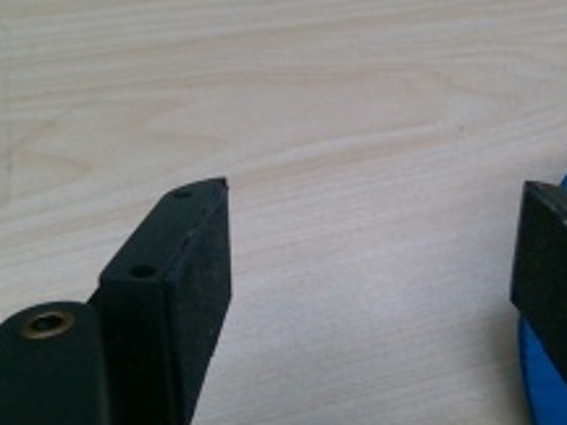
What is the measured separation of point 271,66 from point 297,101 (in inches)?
0.77

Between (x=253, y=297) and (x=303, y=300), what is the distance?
0.013 m

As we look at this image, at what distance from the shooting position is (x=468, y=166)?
0.179 meters

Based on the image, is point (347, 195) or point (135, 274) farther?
point (347, 195)

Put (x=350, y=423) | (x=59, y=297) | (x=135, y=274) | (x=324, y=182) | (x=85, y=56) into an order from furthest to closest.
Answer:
(x=85, y=56)
(x=324, y=182)
(x=59, y=297)
(x=350, y=423)
(x=135, y=274)

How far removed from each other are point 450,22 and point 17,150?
16.3cm

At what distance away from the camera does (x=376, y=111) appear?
193mm

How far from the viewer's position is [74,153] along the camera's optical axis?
0.184 meters

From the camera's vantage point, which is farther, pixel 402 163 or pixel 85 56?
pixel 85 56

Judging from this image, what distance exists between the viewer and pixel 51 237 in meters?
0.166

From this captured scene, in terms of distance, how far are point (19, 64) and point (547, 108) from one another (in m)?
0.185

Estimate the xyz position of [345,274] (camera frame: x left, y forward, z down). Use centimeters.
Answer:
(-1.7, 15.7, 1.7)

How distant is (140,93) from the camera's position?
19.9 centimetres

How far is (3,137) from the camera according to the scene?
189 mm

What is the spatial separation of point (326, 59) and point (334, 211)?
6.8 centimetres

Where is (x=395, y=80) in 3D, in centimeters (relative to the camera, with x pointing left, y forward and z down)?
(-4.0, 20.3, -4.8)

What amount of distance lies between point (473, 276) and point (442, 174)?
37 mm

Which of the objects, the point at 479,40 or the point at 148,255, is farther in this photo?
the point at 479,40

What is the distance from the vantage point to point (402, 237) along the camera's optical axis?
0.164m

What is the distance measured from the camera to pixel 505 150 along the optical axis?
0.598 feet

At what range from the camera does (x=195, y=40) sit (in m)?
0.216

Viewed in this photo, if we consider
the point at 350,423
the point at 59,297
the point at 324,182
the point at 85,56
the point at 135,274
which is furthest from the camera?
the point at 85,56

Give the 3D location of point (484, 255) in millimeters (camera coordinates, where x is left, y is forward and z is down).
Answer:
(-58, 160, 12)
